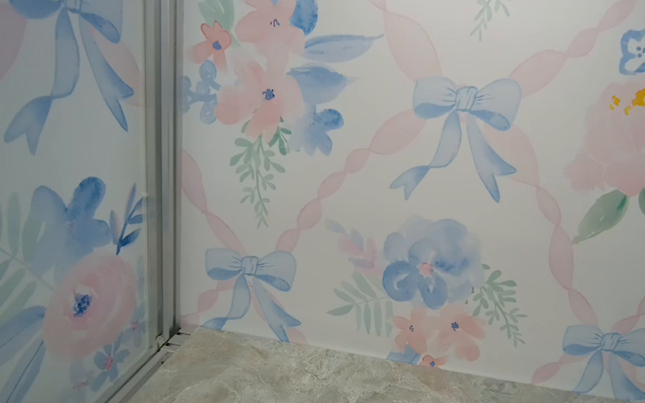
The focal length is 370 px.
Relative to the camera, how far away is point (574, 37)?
1.468 ft

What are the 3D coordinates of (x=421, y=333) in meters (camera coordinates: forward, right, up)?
(0.552, 0.158, -0.197)

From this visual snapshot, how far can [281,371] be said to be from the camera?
1.629 ft

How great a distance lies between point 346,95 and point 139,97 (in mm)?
264

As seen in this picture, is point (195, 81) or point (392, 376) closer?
point (392, 376)

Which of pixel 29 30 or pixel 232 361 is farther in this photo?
pixel 232 361

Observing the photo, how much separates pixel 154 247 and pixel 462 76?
0.484 meters

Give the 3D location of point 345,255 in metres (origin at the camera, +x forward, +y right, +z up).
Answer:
(0.550, 0.037, -0.078)

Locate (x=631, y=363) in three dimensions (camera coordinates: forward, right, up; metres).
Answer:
(0.501, 0.482, -0.236)

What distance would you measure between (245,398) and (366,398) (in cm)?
15.2

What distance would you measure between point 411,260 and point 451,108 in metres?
0.211

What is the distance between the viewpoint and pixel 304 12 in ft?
1.637

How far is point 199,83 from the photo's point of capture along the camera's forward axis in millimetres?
540

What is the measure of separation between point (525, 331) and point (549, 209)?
7.16 inches

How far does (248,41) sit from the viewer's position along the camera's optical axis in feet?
1.699

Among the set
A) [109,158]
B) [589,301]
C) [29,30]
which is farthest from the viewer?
[589,301]

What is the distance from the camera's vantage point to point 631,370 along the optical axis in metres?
0.503

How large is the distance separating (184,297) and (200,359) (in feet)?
0.415

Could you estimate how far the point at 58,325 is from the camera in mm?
418

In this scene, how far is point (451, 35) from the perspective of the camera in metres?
0.472

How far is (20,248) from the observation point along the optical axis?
1.213 feet

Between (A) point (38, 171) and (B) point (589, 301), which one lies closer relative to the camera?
(A) point (38, 171)

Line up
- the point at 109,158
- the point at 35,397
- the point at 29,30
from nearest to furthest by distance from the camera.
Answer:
the point at 29,30
the point at 35,397
the point at 109,158
